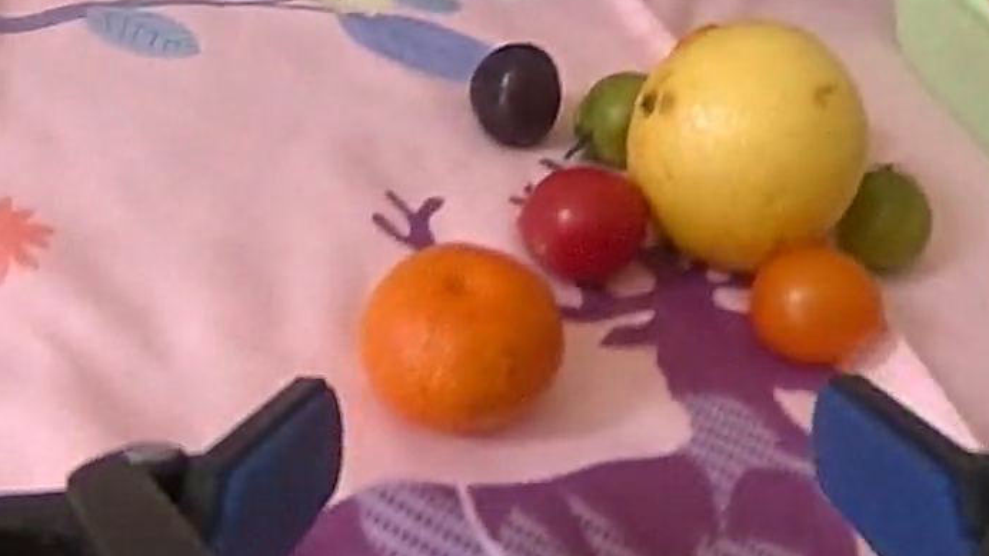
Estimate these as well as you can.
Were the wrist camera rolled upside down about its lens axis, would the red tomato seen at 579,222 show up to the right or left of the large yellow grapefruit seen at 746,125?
right
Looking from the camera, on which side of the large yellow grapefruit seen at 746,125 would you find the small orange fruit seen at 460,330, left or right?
left
